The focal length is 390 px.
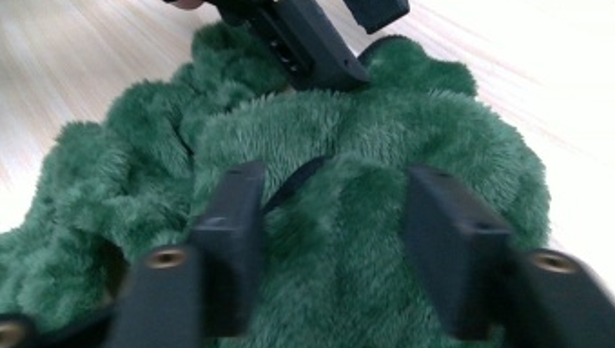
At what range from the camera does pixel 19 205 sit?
0.599 feet

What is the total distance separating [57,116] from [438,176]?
0.206 metres

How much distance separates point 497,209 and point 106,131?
0.444 ft

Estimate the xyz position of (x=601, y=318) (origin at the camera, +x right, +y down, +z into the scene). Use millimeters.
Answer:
(39, 19, 54)

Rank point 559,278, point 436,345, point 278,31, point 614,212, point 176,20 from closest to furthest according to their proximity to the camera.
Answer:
1. point 559,278
2. point 436,345
3. point 278,31
4. point 614,212
5. point 176,20

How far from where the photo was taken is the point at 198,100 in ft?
0.548

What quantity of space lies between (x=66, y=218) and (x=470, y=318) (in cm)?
12.3

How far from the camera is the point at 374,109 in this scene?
0.429 ft

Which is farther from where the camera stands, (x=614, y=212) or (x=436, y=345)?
(x=614, y=212)

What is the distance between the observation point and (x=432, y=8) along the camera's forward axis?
24.3cm

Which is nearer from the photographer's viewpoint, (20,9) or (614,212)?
(614,212)

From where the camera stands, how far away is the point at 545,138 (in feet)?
0.641

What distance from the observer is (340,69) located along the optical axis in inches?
5.02

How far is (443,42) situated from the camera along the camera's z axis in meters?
0.228

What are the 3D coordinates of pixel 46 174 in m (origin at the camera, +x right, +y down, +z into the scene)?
(-0.099, 0.000, 0.144)

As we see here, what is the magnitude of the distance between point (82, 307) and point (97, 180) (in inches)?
1.64

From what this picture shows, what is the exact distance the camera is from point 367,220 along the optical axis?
0.111 meters

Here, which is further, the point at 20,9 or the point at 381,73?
the point at 20,9

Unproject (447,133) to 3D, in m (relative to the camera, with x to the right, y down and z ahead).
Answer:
(0.042, -0.012, 0.119)

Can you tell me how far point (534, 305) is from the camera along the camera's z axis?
5.8cm

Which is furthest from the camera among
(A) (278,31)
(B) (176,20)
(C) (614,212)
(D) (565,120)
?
(B) (176,20)

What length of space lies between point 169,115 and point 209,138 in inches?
1.67

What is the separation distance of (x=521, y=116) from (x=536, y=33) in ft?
0.214
